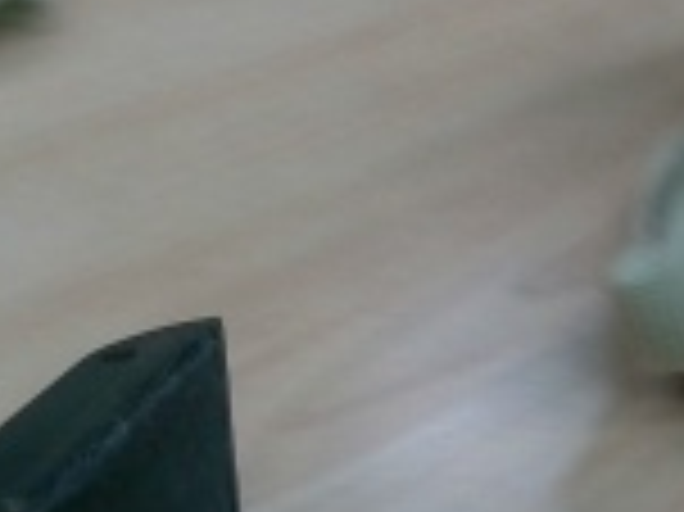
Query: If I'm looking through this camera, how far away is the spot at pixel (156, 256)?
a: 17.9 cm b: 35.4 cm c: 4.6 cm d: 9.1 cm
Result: a
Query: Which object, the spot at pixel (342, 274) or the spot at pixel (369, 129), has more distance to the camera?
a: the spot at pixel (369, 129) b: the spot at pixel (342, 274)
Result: a
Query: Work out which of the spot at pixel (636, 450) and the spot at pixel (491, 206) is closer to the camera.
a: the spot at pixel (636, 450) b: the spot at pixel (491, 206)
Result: a
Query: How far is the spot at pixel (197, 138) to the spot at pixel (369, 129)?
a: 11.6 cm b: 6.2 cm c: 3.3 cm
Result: c
